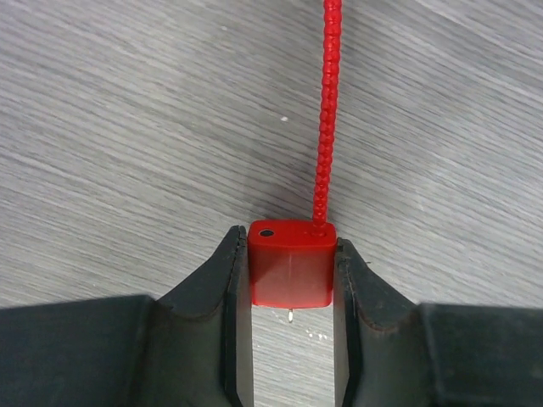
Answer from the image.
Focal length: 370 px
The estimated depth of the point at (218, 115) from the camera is 14.2 centimetres.
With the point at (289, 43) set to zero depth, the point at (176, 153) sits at 2.4 centimetres.
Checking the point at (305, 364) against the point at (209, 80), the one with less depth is the point at (209, 80).
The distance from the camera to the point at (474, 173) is 13.8 centimetres.
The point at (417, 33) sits 12.0 centimetres from the camera.
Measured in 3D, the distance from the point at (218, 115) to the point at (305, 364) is 13.8 centimetres.
